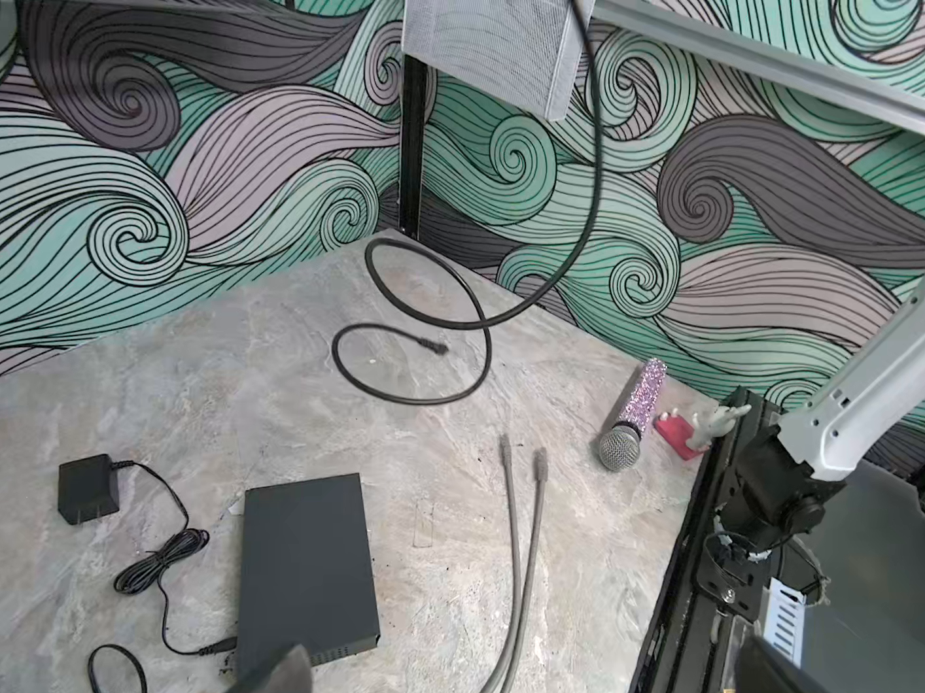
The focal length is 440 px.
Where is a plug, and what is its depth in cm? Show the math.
Pixel: (88, 483)
Edge pixels: (79, 459), (92, 519)
Size in pixels = √((92 − 79)² + (519 − 459)²) = 61 px
Actual size ≈ 5.5 cm
Depth = focal length × actual size / size in pixels = 440 × 5.5 / 61 = 39.7 cm
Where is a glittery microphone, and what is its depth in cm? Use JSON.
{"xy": [620, 439], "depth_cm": 55.3}
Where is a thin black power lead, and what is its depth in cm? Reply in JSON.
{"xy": [485, 322], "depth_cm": 73.5}
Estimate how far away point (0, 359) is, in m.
0.49
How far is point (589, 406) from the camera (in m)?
0.65
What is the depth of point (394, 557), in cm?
43.3
